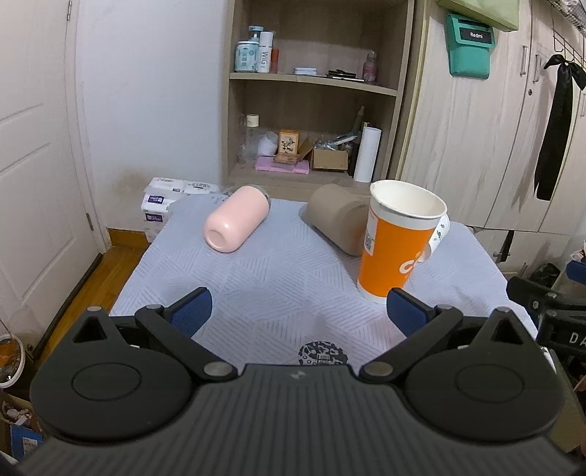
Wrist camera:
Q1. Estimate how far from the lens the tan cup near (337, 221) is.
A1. roughly 38.1 centimetres

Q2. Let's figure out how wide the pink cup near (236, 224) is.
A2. roughly 6.1 centimetres

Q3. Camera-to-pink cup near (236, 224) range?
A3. roughly 35.9 centimetres

